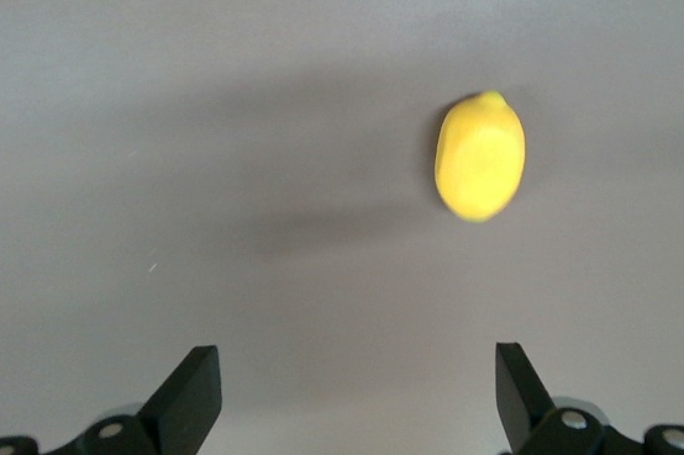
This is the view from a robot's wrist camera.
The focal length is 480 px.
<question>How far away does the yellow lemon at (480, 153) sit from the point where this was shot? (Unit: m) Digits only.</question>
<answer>0.311</answer>
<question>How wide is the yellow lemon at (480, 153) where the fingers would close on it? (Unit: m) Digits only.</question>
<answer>0.057</answer>
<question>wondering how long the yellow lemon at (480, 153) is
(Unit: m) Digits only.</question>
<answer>0.090</answer>
